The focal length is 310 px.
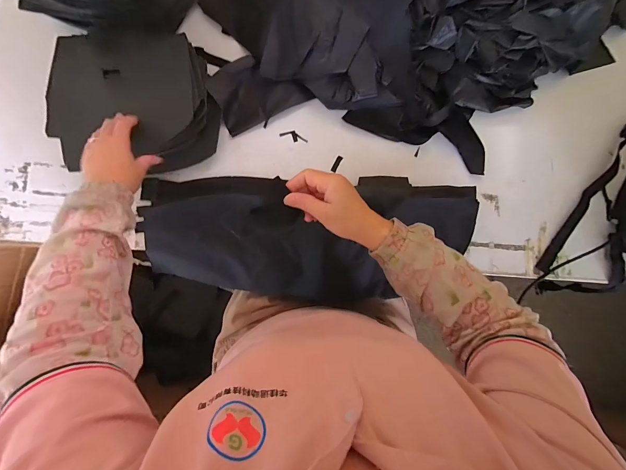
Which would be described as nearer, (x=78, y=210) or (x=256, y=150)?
(x=78, y=210)

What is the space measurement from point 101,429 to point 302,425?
0.496ft

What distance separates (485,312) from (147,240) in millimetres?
547

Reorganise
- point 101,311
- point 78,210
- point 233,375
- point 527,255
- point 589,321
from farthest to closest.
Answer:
point 589,321 > point 527,255 > point 78,210 > point 101,311 > point 233,375

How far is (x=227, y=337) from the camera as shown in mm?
564

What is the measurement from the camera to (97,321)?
33.5 cm

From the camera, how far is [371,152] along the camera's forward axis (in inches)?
22.09

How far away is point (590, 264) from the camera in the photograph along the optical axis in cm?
56.2

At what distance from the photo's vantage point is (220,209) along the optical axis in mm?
553

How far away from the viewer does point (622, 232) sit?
542 mm

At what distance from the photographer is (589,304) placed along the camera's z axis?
3.960ft

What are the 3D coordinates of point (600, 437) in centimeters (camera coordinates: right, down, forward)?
(23.7, 16.7, 25.0)

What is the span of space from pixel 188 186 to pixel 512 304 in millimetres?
532

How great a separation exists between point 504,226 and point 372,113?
32.6cm

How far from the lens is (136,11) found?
50.6 centimetres

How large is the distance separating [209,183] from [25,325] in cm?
33.1

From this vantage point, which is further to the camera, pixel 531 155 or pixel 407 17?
pixel 531 155

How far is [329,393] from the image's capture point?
11.11 inches

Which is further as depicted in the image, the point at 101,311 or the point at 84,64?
the point at 84,64

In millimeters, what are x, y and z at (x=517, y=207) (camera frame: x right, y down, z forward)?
(384, -52, 569)

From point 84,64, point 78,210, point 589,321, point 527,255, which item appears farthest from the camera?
point 589,321

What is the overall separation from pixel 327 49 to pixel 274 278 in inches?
16.27

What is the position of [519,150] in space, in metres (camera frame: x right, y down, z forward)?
(0.387, -0.158, 0.567)
